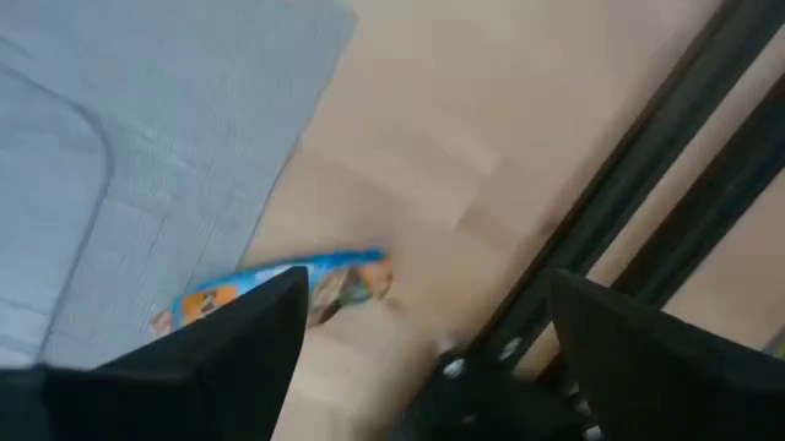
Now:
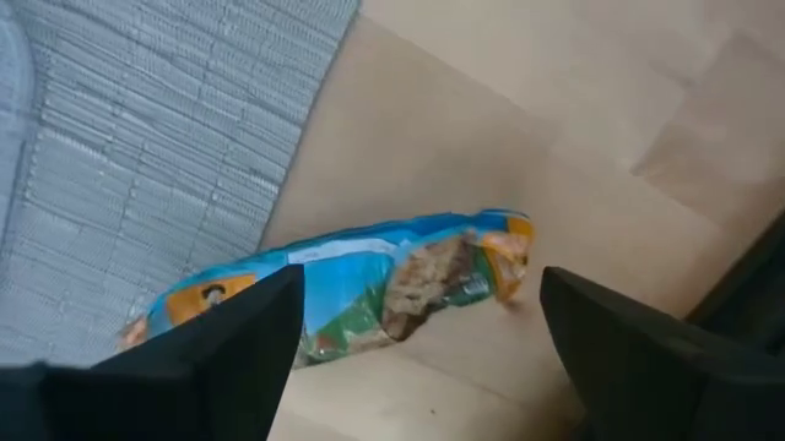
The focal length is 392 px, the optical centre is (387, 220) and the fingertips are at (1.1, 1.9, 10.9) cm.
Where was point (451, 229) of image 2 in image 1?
[347, 260]
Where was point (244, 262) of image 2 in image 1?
[228, 278]
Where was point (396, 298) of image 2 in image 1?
[317, 298]
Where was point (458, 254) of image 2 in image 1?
[350, 274]
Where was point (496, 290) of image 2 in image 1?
[372, 294]
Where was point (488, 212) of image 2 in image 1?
[370, 250]
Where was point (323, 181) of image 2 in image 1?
[277, 232]
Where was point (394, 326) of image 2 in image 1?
[316, 314]
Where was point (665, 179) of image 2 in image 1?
[474, 231]
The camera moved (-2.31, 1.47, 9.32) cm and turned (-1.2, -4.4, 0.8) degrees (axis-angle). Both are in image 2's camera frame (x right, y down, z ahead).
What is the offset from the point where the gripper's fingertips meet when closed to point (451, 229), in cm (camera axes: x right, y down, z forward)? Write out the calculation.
Match in image 1: (347, 260)
Lens distortion: small
Without the rotation = (347, 260) rotated by (1.2, 4.4, -0.8) degrees = (378, 252)
Disparity in x = 378 - 451 = -73 px
Pixels from centre = 378 - 387 = -9 px
Depth = (focal length * move right - pixels from centre * move ahead) / disparity = (392 * (-2.31) - (-9) * 9.32) / (-73) = (-905.52 - (-83.88)) / (-73) = -821.64 / (-73) = 11.3 cm
Right of the camera = (x - centre x) * depth / focal length = (451 - 387) * 11.3 / 392 = 1.8 cm
Down from the camera = (y - centre y) * depth / focal length = (229 - 220) * 11.3 / 392 = 0.3 cm
From the fingertips = (right, down, depth) - fingertips = (1.8, 0.3, 11.3) - (1.1, 1.9, 10.9) = (0.7, -1.6, 0.4) cm
Is that point where the fingertips would close? maybe
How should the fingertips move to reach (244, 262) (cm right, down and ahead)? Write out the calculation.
Match in image 1: (228, 278)
Lens distortion: small
Without the rotation = (228, 278) rotated by (1.2, 4.4, -0.8) degrees = (263, 270)
Disparity in x = 263 - 244 = 19 px
Pixels from centre = 263 - 387 = -124 px
Depth = (focal length * move right - pixels from centre * move ahead) / disparity = (392 * (-2.31) - (-124) * 9.32) / 19 = (-905.52 - (-1155.68)) / 19 = 250.16 / 19 = 13.2 cm
Right of the camera = (x - centre x) * depth / focal length = (244 - 387) * 13.2 / 392 = -4.8 cm
Down from the camera = (y - centre y) * depth / focal length = (262 - 220) * 13.2 / 392 = 1.4 cm
From the fingertips = (right, down, depth) - fingertips = (-4.8, 1.4, 13.2) - (1.1, 1.9, 10.9) = (-5.9, -0.5, 2.3) cm
Is that point where the fingertips would close? no
